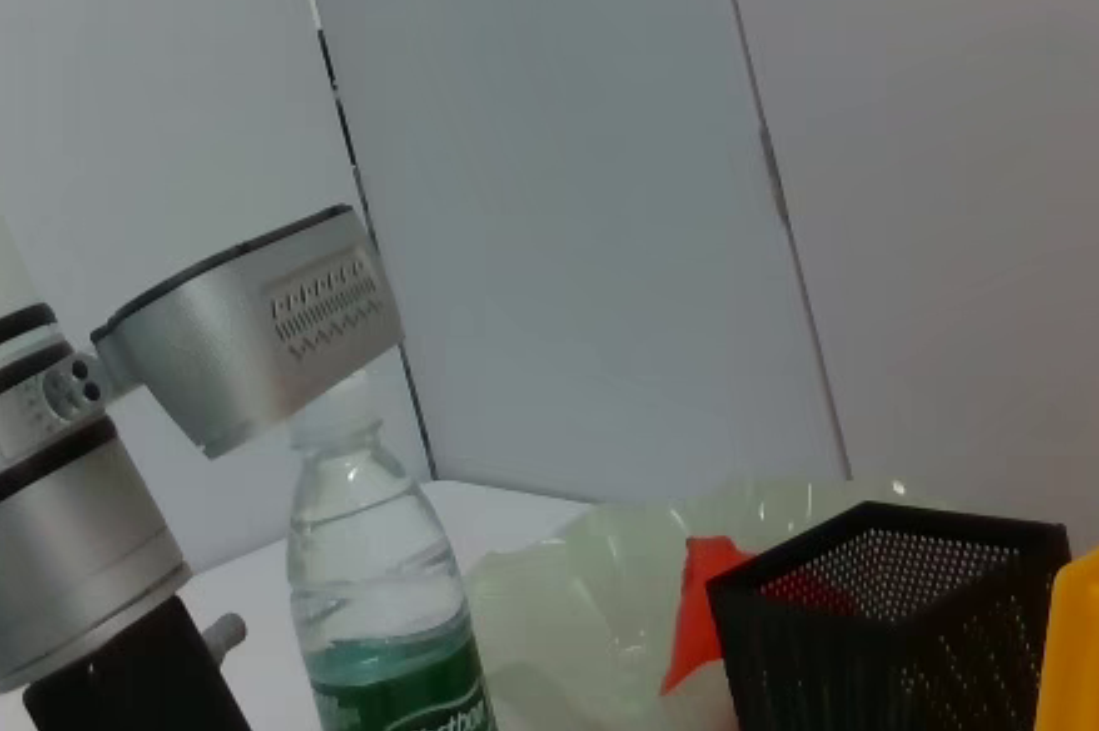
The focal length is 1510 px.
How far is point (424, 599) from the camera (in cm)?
50.6
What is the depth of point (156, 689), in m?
0.40
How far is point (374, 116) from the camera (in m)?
1.03
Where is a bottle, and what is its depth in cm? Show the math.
Location: (374, 577)
Edges: (293, 610), (458, 566)
Size in pixels = √((458 − 293)² + (610 − 566)²) = 171 px
Physical size ≈ 5.8 cm
Distance from the camera = focal length × physical size / size in pixels = 1510 × 5.8 / 171 = 51.2 cm
